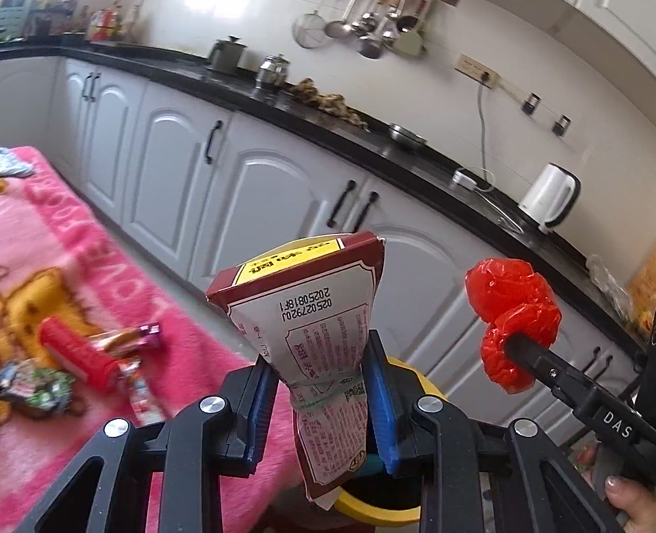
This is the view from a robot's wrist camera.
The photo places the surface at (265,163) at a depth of 77.3 centimetres.
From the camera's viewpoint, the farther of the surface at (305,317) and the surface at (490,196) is the surface at (490,196).
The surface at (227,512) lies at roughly 18.6 centimetres from the camera.
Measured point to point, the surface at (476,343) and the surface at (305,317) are 77.4 centimetres apart.
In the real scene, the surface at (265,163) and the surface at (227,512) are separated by 74.4 centimetres, point to point.
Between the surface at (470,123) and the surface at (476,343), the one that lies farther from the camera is the surface at (470,123).
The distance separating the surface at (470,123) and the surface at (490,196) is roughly 29.7 centimetres.
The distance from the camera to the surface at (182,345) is 29.3 centimetres.
